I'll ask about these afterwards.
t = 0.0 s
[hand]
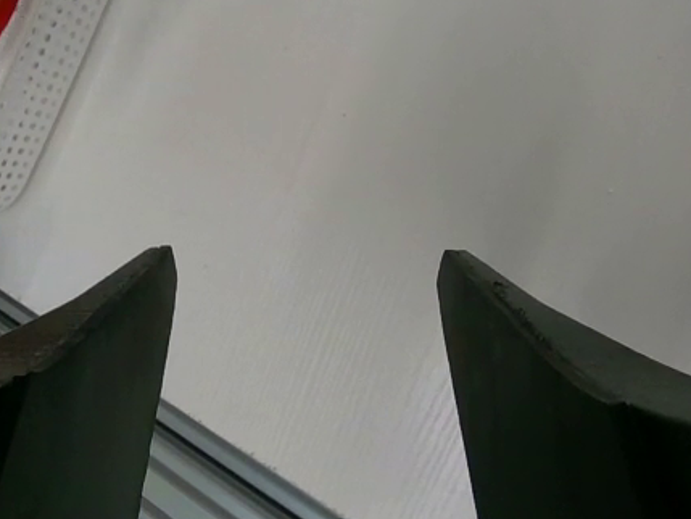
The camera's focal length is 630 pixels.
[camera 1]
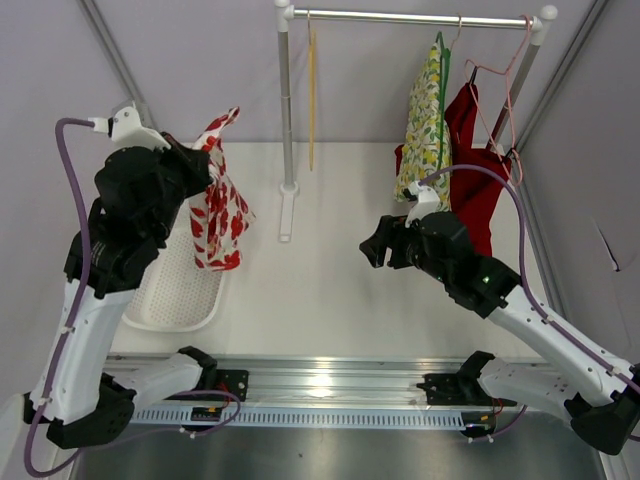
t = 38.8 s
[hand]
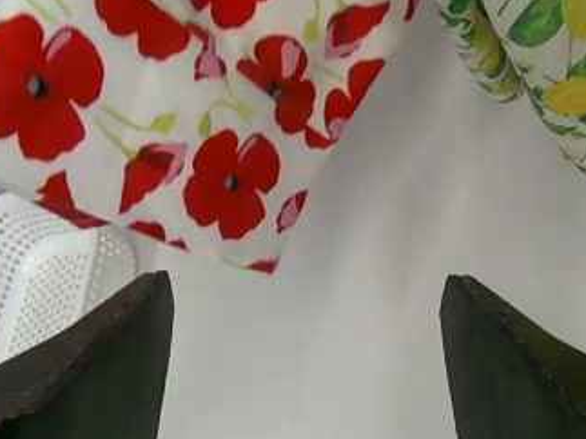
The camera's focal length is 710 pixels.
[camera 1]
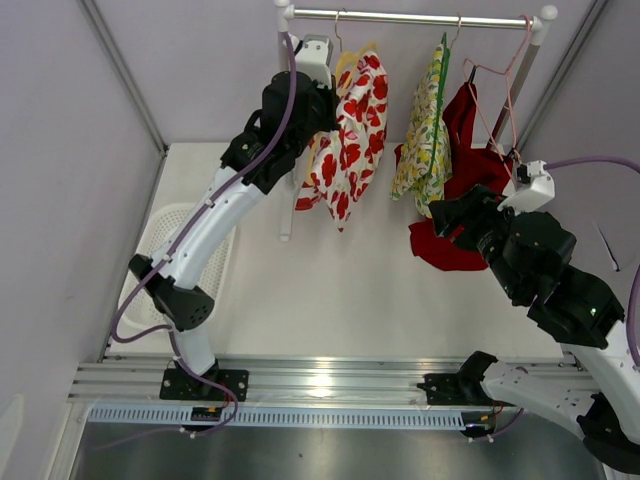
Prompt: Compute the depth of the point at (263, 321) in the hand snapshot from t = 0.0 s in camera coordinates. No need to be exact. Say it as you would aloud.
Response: Four hundred thirty-seven millimetres

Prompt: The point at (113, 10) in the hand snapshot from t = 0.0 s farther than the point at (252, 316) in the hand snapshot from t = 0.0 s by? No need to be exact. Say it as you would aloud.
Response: Seventy-eight millimetres

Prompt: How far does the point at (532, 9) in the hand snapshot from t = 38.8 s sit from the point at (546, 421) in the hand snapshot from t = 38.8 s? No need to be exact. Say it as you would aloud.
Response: One hundred ninety-one millimetres

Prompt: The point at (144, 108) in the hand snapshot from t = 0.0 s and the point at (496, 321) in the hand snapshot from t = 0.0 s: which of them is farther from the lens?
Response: The point at (144, 108) in the hand snapshot from t = 0.0 s

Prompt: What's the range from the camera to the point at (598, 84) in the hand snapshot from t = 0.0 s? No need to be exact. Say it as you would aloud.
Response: Three hundred eighty-six millimetres

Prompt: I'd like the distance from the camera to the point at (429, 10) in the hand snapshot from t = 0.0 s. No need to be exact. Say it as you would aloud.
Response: Four hundred thirty-two millimetres

